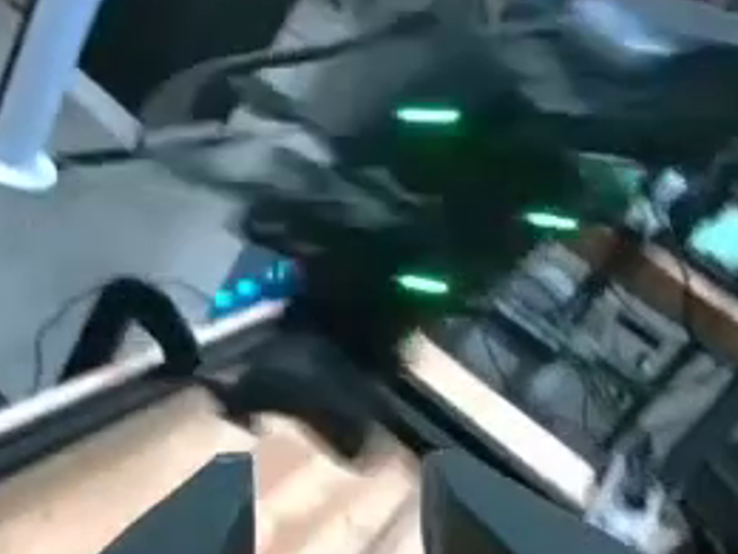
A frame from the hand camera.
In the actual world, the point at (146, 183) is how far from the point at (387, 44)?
276.0 cm
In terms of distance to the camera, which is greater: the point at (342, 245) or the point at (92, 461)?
The point at (92, 461)
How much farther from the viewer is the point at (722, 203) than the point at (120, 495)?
123.9 cm
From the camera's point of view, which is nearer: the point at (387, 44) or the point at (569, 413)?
The point at (387, 44)
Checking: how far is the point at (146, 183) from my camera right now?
301.0 cm
